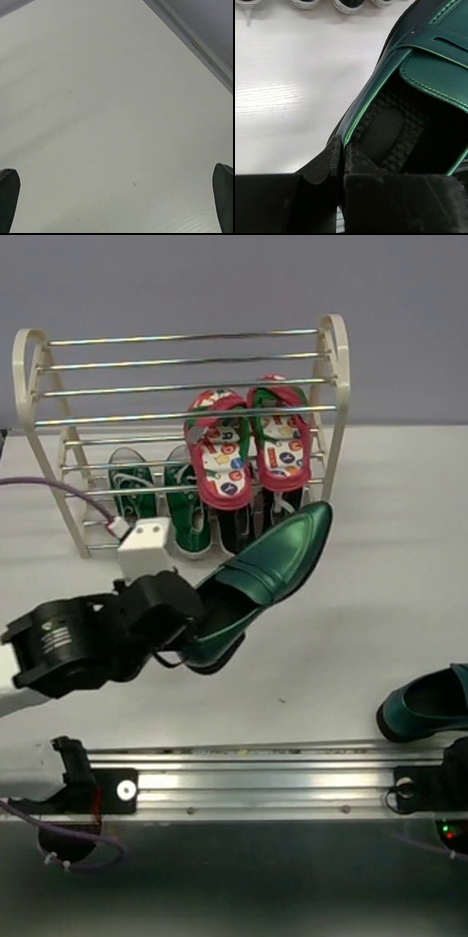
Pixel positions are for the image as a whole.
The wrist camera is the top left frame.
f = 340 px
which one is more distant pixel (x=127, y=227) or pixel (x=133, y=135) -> pixel (x=133, y=135)
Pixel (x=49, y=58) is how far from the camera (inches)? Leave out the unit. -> 24.0
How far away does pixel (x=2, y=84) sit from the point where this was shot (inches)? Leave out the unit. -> 23.6
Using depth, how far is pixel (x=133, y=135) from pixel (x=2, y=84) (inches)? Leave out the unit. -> 10.2
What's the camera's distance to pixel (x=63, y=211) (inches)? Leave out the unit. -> 18.1
